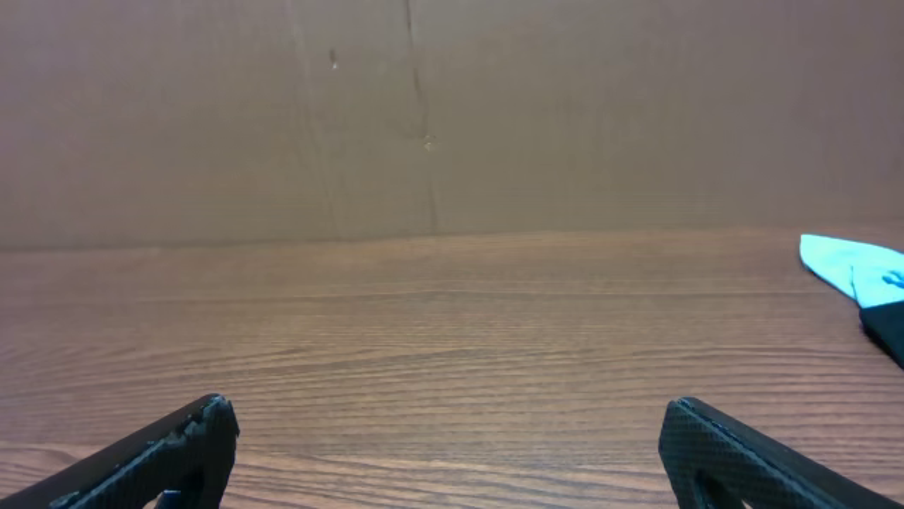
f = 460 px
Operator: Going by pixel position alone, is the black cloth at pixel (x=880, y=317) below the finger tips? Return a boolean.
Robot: False.
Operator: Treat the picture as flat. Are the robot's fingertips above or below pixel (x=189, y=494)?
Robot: The robot's fingertips appear above pixel (x=189, y=494) in the picture.
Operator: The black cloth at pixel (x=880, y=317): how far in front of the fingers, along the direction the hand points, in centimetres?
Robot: 24.6 cm or so.
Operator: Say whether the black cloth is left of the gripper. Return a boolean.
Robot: False
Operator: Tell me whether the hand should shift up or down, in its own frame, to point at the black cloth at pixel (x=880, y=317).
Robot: Shift down.
